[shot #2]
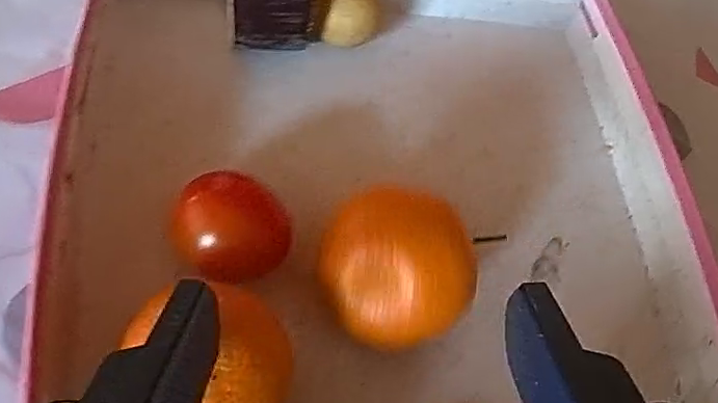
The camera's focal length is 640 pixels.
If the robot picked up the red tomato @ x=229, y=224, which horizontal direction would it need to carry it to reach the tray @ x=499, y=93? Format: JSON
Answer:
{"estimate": "right"}
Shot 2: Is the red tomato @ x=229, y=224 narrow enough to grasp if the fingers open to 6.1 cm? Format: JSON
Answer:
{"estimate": true}
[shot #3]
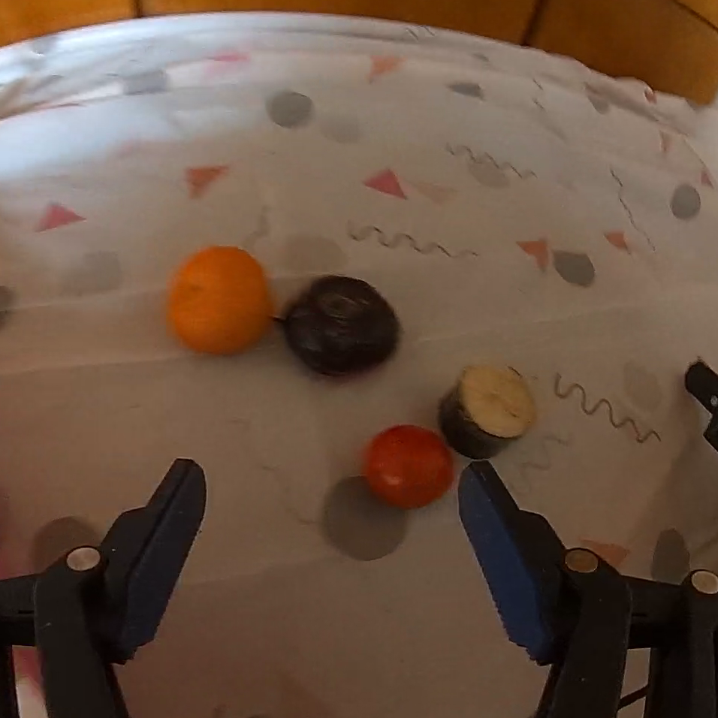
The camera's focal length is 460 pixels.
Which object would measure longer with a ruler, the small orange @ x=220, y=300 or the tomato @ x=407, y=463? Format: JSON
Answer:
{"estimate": "small orange"}
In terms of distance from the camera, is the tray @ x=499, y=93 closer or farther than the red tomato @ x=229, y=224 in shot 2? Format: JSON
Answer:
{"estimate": "farther"}
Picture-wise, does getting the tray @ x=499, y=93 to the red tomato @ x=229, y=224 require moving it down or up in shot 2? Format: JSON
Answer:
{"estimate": "down"}
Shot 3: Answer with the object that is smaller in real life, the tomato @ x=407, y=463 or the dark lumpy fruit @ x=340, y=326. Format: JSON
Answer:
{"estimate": "tomato"}
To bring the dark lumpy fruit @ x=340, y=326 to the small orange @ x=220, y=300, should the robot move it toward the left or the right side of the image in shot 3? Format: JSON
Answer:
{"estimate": "left"}
